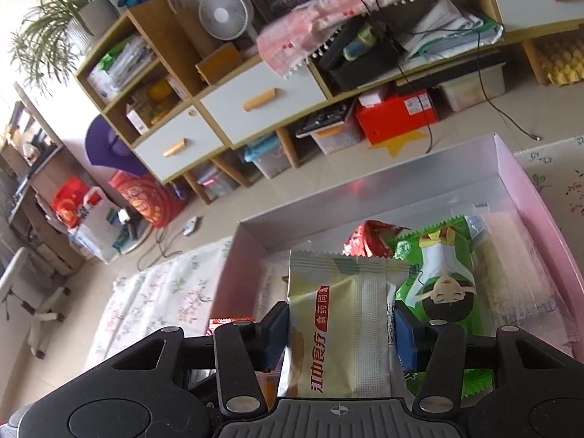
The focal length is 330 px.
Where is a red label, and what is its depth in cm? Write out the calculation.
Location: (323, 293)
Edge pixels: (320, 330), (323, 285)
Size in pixels = √((323 - 320)² + (330 - 285)²) = 45 px
Actual size ≈ 1.8 cm
Distance from the camera = focal length · actual size / size in pixels = 330 · 1.8 / 45 = 13.2 cm
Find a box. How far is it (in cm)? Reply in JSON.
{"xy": [400, 114], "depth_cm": 91.1}
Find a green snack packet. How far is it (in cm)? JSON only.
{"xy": [439, 287], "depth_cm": 17.0}
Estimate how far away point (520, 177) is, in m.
0.203
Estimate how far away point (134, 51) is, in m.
0.769
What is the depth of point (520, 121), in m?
0.760
